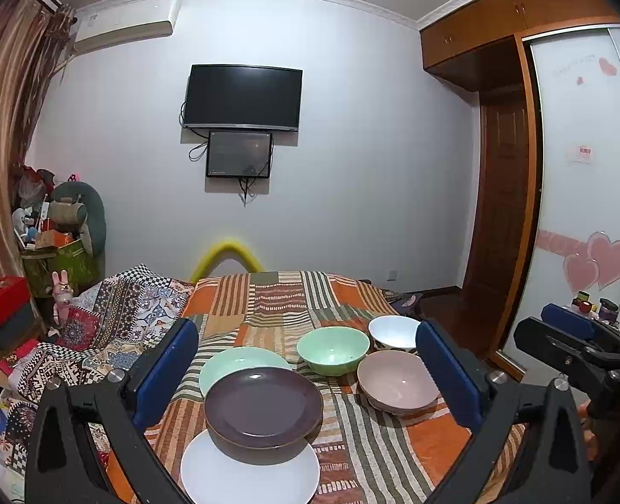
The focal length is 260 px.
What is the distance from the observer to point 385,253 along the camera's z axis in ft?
6.516

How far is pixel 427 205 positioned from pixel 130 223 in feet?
7.297

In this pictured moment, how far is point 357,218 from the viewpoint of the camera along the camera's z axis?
1.846 m

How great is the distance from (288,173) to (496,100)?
6.542ft

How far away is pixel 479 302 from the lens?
6.544ft

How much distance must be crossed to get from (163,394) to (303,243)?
1.711 m

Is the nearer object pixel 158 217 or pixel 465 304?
pixel 158 217

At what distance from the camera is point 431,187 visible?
6.425 feet

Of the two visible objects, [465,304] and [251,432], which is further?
[465,304]

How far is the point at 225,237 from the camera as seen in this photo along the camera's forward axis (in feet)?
5.330

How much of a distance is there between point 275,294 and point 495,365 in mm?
1407

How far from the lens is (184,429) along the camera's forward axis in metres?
0.313

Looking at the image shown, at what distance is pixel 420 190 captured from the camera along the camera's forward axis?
1.934 metres

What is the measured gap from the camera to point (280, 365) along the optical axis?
48.9 centimetres

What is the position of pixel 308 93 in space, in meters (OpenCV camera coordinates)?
(-0.010, -1.051, 1.516)

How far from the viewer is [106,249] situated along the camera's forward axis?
4.561 feet

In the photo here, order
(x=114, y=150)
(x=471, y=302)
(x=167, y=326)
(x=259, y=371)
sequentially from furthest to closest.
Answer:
(x=471, y=302), (x=114, y=150), (x=167, y=326), (x=259, y=371)

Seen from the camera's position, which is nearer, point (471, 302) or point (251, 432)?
point (251, 432)

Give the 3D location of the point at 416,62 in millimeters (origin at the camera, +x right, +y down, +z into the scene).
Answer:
(895, -1577, 1636)

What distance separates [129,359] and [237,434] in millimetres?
531

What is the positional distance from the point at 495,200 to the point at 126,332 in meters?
2.588

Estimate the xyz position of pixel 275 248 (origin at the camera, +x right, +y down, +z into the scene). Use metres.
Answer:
(-0.229, -0.025, 1.736)

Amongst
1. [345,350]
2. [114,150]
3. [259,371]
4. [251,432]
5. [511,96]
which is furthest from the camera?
[511,96]
